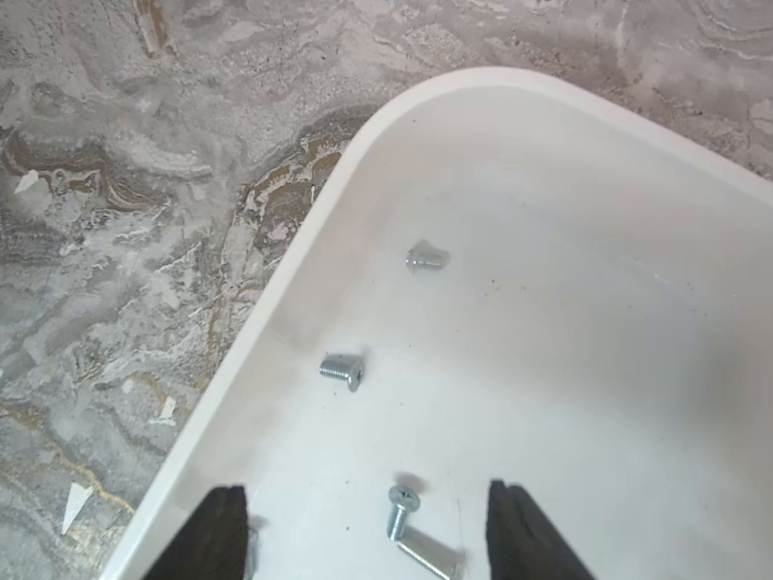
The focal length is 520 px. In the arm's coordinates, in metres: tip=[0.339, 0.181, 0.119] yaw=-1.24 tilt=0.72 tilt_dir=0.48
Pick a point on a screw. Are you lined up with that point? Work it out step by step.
Screw: at (403, 499)
Spot straight below the gripper: (408, 430)
Gap right in the picture ≈ -0.002 m
Gap up in the picture ≈ -0.021 m
Picture right, in the arm's axes = (cos(yaw), sin(yaw)) = (cos(-1.24), sin(-1.24)) = (0.325, -0.946)
Picture up, in the arm's axes = (-sin(yaw), cos(yaw)) = (0.946, 0.325)
Move = gap right × picture right + gap up × picture up = -0.002 × (0.325, -0.946) + (-0.021) × (0.946, 0.325) = (-0.021, -0.005) m
Target = tip + move = (0.339, 0.181) + (-0.021, -0.005) = (0.318, 0.176) m
Distance to move = √((-0.021)² + (-0.005)²) = 0.022 m
Lined up (within 0.02 m)? 0.022 ≥ 0.02, so no
